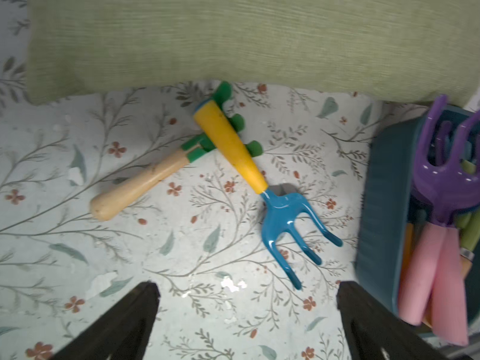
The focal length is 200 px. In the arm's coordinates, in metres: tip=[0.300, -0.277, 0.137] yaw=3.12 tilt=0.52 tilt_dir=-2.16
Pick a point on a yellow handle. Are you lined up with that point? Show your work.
Yellow handle: pixel (210, 118)
Spot straight below the gripper: (218, 223)
Error right in the picture ≈ -0.009 m
Error up in the picture ≈ 0.102 m
Picture right, in the arm's axes = (cos(yaw), sin(yaw)) = (cos(3.12), sin(3.12)) = (-1.000, 0.022)
Picture up, in the arm's axes = (-sin(yaw), cos(yaw)) = (-0.022, -1.000)
Move = error right · picture right + error up · picture up = -0.009 · (-1.000, 0.022) + 0.102 · (-0.022, -1.000) = (0.007, -0.102) m
Goal = tip + move = (0.300, -0.277) + (0.007, -0.102) = (0.307, -0.379) m
Distance to move = √(0.007² + (-0.102)²) = 0.102 m
Lined up (within 0.02 m)? 0.102 ≥ 0.02, so no
